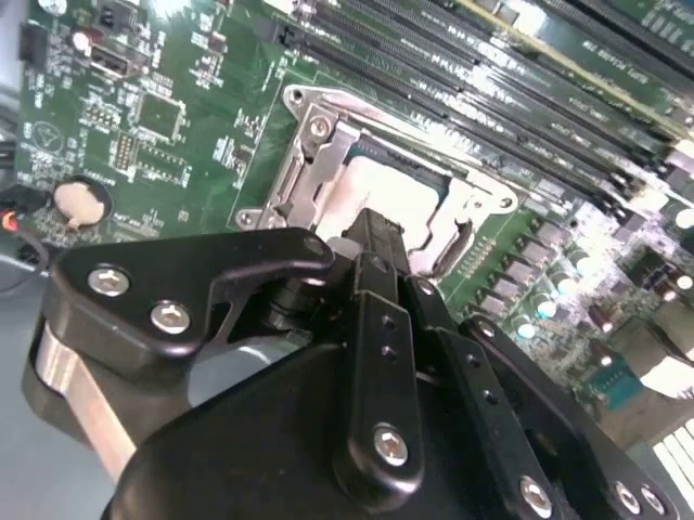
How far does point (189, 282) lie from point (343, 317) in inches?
1.48

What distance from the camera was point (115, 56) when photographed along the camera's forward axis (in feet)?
0.472

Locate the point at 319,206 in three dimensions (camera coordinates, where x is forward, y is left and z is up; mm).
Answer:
(176, 11, 21)

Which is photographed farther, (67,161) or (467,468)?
(67,161)

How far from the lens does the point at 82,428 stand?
74mm

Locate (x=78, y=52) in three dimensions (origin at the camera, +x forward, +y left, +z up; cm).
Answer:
(15.5, 9.8, 7.5)

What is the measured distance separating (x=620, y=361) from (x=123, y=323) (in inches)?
9.31

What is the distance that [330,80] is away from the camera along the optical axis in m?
0.157

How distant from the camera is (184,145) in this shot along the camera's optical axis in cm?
17.2

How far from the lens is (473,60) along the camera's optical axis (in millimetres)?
150

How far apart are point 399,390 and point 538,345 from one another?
171 millimetres

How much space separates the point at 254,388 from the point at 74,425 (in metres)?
0.034

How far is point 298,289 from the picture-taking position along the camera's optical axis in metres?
0.106

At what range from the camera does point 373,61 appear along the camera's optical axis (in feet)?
0.497

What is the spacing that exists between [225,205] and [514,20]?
0.130 meters

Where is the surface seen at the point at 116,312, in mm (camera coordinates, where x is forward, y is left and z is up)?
(65, 35, -8)

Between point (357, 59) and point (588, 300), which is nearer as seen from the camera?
point (357, 59)

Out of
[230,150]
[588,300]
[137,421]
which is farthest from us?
[588,300]

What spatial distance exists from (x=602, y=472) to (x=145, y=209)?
0.603 ft

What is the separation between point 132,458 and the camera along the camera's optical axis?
53 mm

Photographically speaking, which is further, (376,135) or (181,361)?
(376,135)

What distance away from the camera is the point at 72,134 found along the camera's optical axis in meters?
0.171

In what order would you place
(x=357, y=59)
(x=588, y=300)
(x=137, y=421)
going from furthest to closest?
1. (x=588, y=300)
2. (x=357, y=59)
3. (x=137, y=421)
